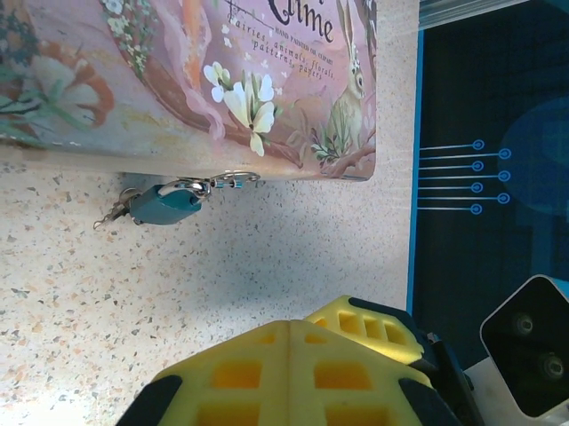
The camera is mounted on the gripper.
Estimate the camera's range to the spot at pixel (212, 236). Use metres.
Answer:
0.226 m
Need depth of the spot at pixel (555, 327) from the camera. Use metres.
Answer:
0.132 m
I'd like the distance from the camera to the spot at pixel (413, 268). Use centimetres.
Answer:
62.5 cm
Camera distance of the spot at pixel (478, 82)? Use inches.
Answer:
23.4 in
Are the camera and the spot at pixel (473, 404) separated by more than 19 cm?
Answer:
nope
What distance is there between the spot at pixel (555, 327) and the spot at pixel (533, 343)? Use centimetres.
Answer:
1.1 cm
